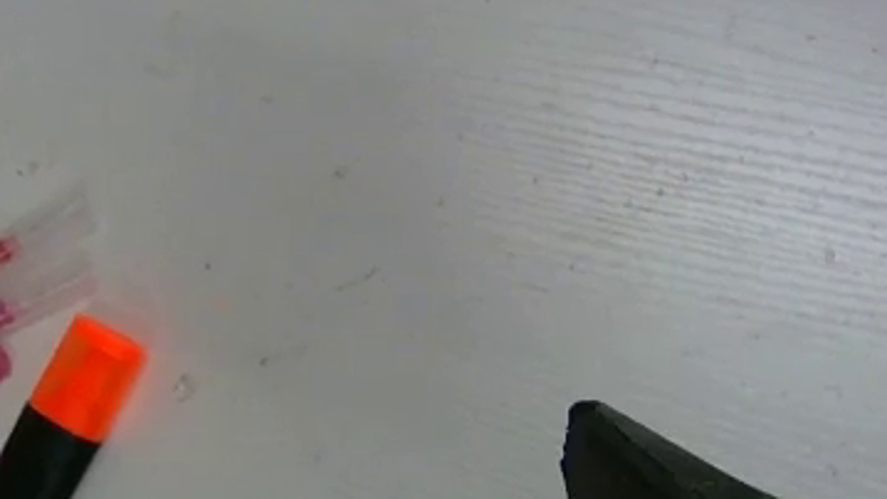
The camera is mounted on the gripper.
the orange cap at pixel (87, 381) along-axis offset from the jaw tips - 0.094 meters
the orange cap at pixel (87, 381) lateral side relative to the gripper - left
